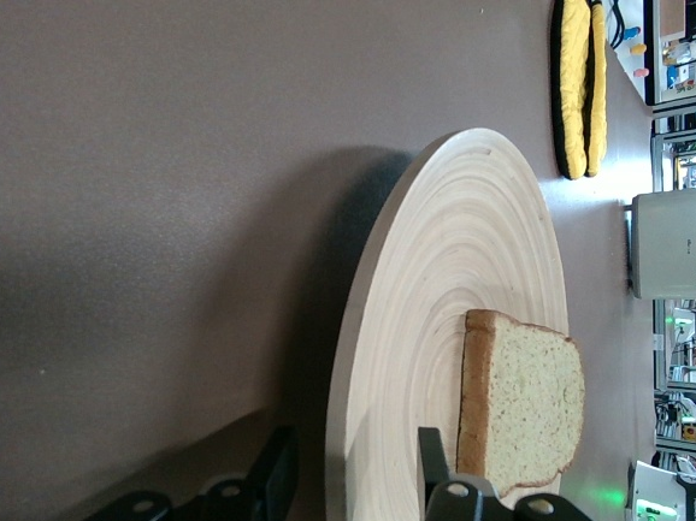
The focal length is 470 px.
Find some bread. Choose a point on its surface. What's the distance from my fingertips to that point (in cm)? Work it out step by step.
Where the fingertips would meet: pixel (356, 470), depth ≈ 16.4 cm
Bread: pixel (522, 408), depth ≈ 31.0 cm
Ahead = object depth - fingertip depth = 31.0 - 16.4 = 14.6 cm
Right of the fingertips ≈ 10.1 cm
Down from the fingertips ≈ 1.4 cm
Straight-line distance = √(ahead² + right² + down²) = √(14.6² + 10.1² + 1.4²) = 17.8 cm
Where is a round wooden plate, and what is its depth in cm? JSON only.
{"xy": [462, 237], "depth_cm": 27.3}
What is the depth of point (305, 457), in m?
0.20
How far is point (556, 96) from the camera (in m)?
0.53
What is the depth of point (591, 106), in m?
0.60
